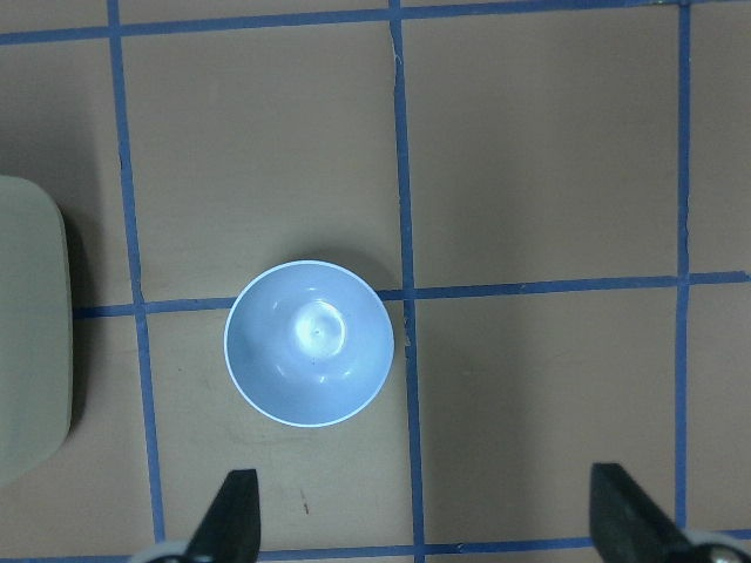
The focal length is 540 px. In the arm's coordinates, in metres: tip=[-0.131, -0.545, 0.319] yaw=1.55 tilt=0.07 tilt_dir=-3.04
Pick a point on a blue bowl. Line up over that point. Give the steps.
Blue bowl: pixel (312, 346)
Where the gripper would land: (398, 330)
Error right in the picture ≈ -0.077 m
Error up in the picture ≈ -0.014 m
Picture right, in the arm's axes = (cos(yaw), sin(yaw)) = (cos(1.55), sin(1.55)) = (0.021, 1.000)
Picture up, in the arm's axes = (-sin(yaw), cos(yaw)) = (-1.000, 0.021)
Move = error right × picture right + error up × picture up = -0.077 × (0.021, 1.000) + (-0.014) × (-1.000, 0.021) = (0.012, -0.077) m
Target = tip + move = (-0.131, -0.545) + (0.012, -0.077) = (-0.119, -0.622) m
Distance to move = √(0.012² + (-0.077)²) = 0.078 m
Lined up to begin with (within 0.02 m)? 0.078 ≥ 0.02, so no
